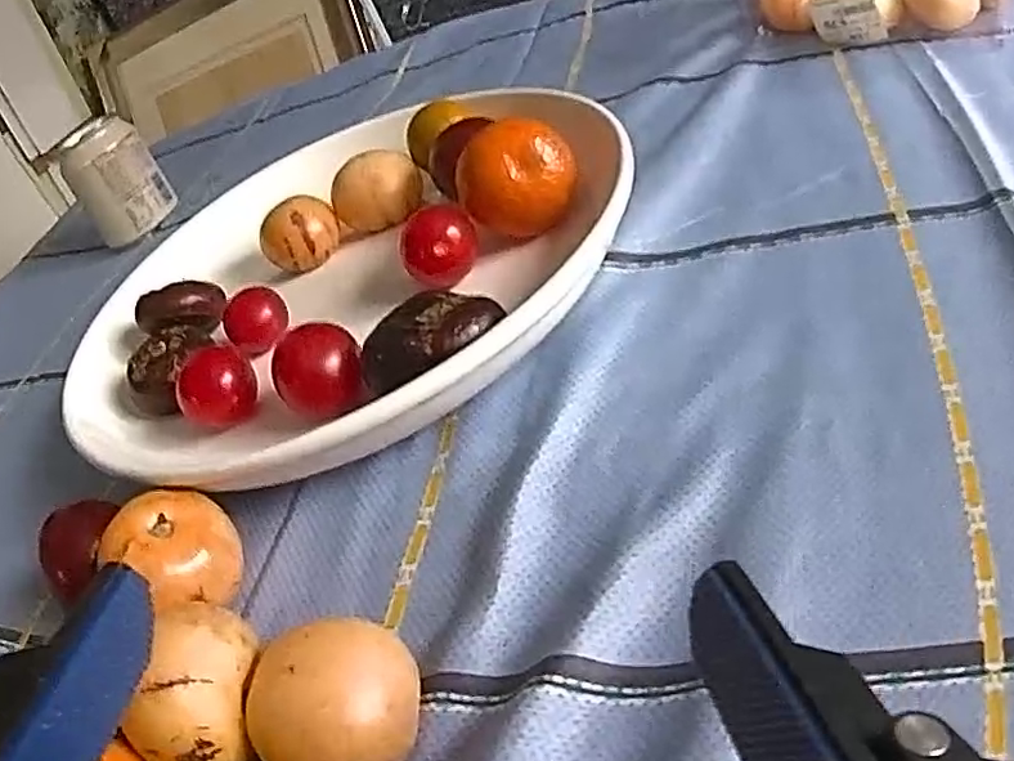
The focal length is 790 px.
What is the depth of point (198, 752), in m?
0.162
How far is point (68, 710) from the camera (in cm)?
8.3
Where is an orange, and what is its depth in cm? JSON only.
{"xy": [512, 178], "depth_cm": 28.5}
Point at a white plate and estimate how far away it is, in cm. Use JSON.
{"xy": [227, 236], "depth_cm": 40.9}
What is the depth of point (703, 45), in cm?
40.6
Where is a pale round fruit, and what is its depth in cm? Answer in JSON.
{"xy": [335, 689], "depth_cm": 16.3}
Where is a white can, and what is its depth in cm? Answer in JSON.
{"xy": [112, 171], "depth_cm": 51.7}
